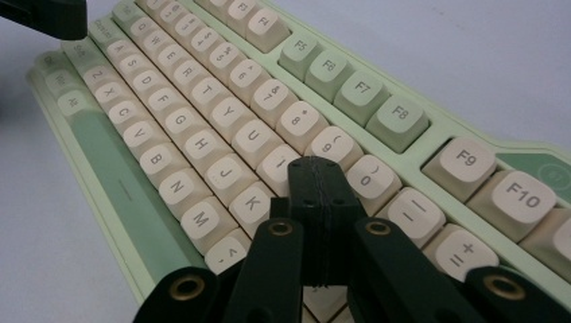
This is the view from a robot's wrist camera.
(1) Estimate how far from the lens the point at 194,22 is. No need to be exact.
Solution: 6 inches
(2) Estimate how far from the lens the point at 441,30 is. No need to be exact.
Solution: 7 inches
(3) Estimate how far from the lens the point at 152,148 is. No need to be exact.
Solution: 5 inches
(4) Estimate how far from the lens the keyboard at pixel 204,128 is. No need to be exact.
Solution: 5 inches
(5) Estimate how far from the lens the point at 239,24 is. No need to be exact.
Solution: 6 inches
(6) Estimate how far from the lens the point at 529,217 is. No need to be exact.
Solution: 3 inches
